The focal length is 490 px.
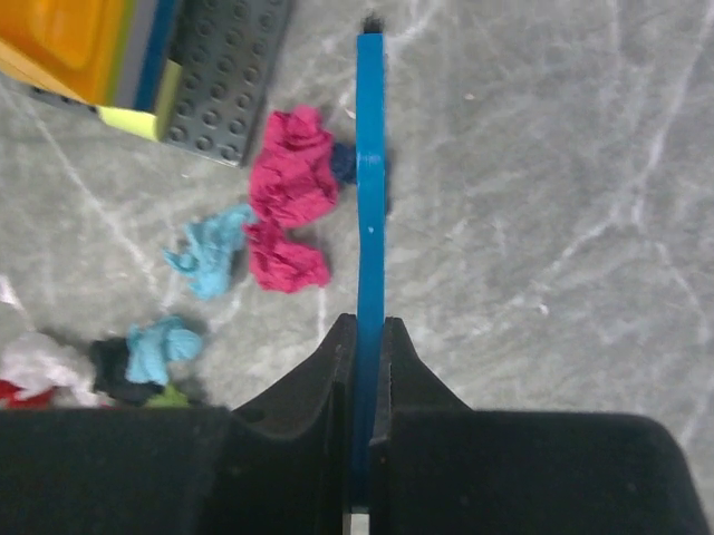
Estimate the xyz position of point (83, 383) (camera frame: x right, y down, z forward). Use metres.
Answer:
(-0.187, 0.080, 0.343)

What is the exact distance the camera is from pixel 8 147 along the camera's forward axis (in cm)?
32.4

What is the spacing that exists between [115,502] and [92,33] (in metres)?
0.219

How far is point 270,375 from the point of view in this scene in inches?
13.67

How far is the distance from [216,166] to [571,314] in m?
0.262

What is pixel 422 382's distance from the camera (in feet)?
0.297

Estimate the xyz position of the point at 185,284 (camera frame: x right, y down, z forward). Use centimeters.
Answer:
(-11.5, 1.2, 33.7)

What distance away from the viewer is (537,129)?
0.308 meters

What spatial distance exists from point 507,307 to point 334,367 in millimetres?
256

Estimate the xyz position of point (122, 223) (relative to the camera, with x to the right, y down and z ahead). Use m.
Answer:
(-0.155, -0.029, 0.330)

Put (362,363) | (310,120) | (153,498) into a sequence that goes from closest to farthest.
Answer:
(153,498), (362,363), (310,120)

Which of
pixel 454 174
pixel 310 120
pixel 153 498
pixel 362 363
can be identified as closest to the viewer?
pixel 153 498

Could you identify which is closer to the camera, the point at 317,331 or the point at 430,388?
the point at 430,388

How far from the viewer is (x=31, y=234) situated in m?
0.334

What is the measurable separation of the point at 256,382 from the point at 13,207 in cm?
19.6

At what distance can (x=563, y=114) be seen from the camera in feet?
1.004

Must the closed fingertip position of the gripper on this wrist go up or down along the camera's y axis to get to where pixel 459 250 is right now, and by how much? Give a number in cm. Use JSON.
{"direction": "up", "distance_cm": 3.0}

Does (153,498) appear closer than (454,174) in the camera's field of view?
Yes

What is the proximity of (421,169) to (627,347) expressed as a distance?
19.5cm

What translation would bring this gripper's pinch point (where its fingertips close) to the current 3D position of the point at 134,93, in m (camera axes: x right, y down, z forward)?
(-0.116, -0.106, 0.100)

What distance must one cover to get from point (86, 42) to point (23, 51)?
0.035m

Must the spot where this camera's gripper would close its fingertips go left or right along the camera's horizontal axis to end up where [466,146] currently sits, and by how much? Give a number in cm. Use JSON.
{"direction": "right", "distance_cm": 6.7}

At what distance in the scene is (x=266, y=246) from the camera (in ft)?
1.005

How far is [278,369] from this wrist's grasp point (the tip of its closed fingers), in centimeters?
21.3

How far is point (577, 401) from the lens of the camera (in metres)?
0.343

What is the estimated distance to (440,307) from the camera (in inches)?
13.12

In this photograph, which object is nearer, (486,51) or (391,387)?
(391,387)
